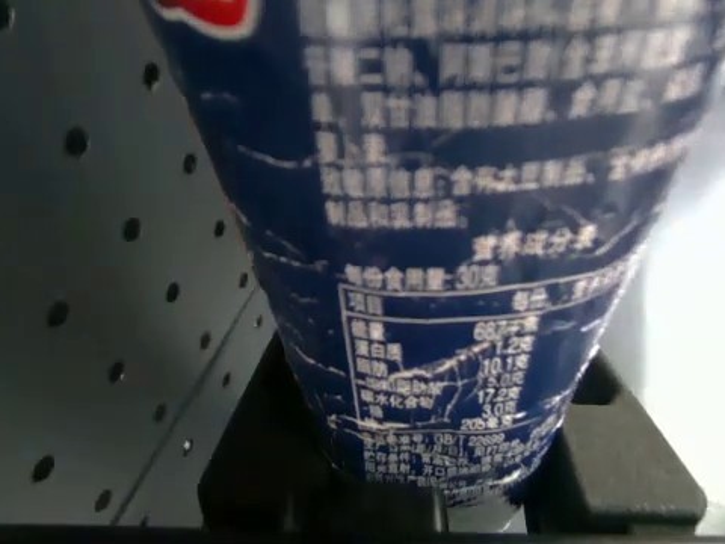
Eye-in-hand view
Q: Tell me the distance from the camera to the point at (70, 85).
A: around 9.9 centimetres
Q: What distance is the point at (6, 109) from the camera at?
A: around 8.9 centimetres
Q: The point at (162, 369) or the point at (11, 340), which one's closer?
A: the point at (11, 340)
Q: Estimate the camera's range to the point at (112, 508).
A: around 13.9 centimetres
Q: Determine the distance from the point at (70, 85) to the point at (11, 340).
A: around 5.2 centimetres
Q: Kindly provide the distance between the point at (6, 109) and the point at (112, 508).
A: around 10.8 centimetres
Q: What's the range from the camera to the point at (124, 24)?
A: around 10.9 centimetres
